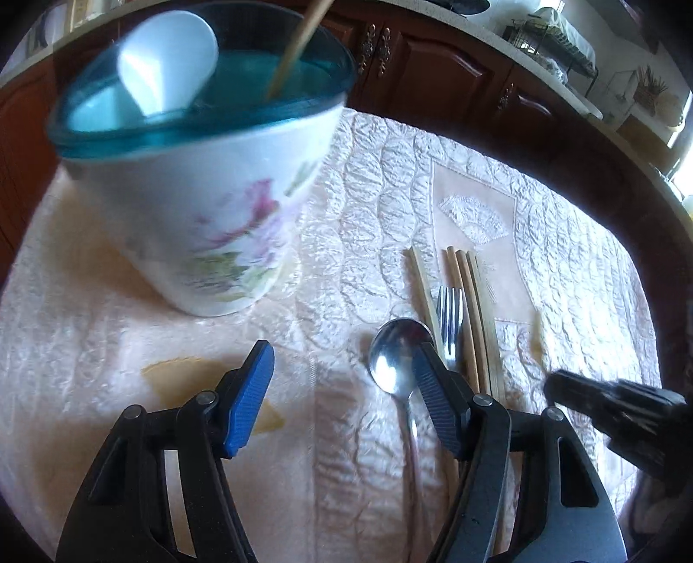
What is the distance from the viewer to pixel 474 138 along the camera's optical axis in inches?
27.24

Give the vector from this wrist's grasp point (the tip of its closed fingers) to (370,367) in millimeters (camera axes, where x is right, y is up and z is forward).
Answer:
(14, -9, 4)

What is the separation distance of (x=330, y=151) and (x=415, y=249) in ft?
0.328

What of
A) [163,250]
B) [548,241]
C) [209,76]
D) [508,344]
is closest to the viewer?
[163,250]

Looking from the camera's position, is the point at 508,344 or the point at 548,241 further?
the point at 548,241

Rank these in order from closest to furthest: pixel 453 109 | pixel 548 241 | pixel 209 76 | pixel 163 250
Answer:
pixel 163 250 → pixel 209 76 → pixel 548 241 → pixel 453 109

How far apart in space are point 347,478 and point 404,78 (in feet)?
2.667

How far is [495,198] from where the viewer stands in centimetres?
21.5

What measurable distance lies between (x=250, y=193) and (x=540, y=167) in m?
1.094

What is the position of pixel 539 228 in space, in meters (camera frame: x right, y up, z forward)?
(0.208, 0.058, 0.222)

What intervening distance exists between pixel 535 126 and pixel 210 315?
3.355ft

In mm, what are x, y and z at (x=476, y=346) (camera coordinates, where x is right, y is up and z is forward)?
(87, -41, 156)

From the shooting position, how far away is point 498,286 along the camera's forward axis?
0.191m

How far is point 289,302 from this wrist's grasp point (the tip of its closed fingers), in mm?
42

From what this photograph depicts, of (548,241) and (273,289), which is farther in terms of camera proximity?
(548,241)

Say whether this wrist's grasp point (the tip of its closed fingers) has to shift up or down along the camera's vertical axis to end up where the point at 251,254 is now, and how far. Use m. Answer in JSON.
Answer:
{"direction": "up", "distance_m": 0.046}

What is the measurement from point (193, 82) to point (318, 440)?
186mm

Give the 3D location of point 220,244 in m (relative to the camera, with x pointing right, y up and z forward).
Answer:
(-0.039, 0.013, 0.079)

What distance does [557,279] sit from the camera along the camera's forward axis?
0.713 ft

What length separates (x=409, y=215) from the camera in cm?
19.8

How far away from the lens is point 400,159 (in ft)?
0.651

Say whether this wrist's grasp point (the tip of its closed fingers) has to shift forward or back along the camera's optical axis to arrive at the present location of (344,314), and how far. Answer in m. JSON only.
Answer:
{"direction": "forward", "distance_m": 0.020}

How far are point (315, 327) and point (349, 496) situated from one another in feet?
0.297

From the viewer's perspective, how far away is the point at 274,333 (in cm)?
13.6

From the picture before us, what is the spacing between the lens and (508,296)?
0.616ft

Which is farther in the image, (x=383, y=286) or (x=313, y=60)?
(x=383, y=286)

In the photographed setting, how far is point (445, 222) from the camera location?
0.672 ft
